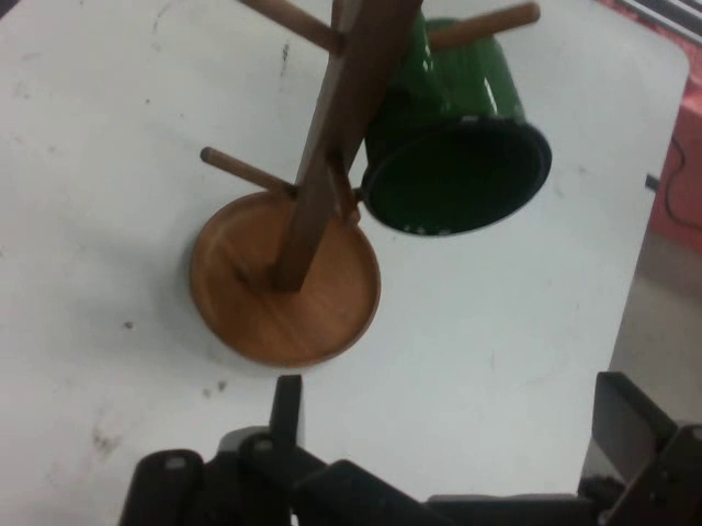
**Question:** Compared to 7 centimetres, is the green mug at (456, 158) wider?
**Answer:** Yes

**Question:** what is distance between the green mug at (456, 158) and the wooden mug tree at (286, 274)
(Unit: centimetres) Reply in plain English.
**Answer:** Straight-line distance, the green mug at (456, 158) to the wooden mug tree at (286, 274): 17.9 centimetres.

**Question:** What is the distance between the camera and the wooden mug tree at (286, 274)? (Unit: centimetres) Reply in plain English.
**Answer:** In camera coordinates, the wooden mug tree at (286, 274) has a depth of 48.8 centimetres.

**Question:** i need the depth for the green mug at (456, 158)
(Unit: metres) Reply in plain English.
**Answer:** The z-distance from the camera to the green mug at (456, 158) is 0.360 metres.

